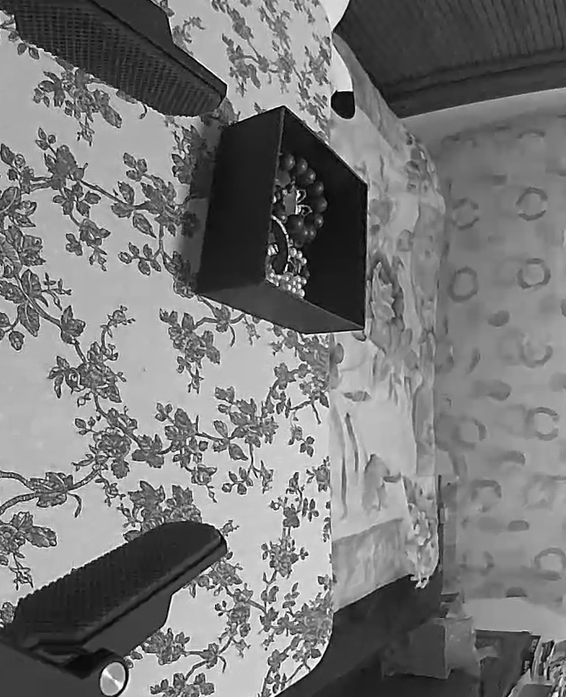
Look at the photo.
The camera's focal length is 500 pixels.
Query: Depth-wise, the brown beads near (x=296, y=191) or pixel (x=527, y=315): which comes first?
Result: The brown beads near (x=296, y=191)
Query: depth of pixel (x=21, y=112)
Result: 21.3 cm
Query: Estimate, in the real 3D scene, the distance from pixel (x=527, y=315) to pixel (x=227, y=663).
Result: 201.2 cm
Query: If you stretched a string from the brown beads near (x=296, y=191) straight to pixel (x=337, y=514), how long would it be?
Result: 76.8 cm
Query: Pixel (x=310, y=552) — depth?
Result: 39.9 cm
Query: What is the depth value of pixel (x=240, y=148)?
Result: 32.3 cm
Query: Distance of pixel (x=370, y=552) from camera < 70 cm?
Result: No
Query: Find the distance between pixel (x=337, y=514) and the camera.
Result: 98.5 cm
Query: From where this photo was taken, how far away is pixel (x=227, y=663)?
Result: 30.2 cm
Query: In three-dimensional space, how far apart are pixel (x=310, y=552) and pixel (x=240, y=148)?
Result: 31.9 cm
